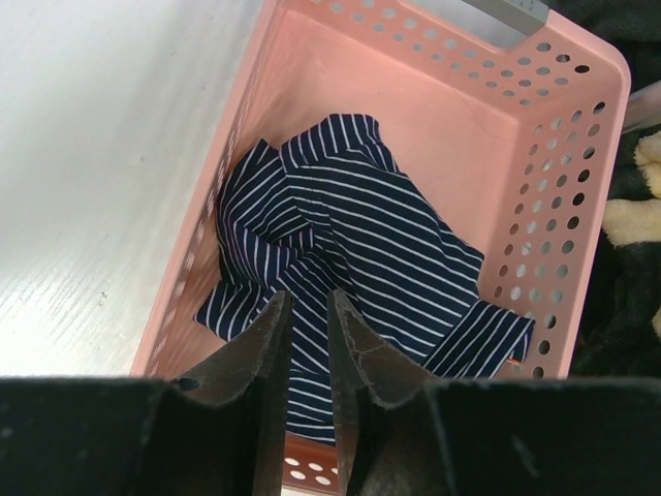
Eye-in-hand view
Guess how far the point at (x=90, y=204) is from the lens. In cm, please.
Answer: approximately 24.8 cm
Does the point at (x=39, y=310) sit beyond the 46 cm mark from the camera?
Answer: nope
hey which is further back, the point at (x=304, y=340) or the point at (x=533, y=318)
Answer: the point at (x=533, y=318)
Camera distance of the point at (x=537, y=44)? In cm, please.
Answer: approximately 26.5 cm
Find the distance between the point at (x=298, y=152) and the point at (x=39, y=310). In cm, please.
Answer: approximately 16.7 cm
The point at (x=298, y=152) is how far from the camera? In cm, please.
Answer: approximately 24.8 cm
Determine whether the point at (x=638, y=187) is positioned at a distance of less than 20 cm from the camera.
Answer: nope
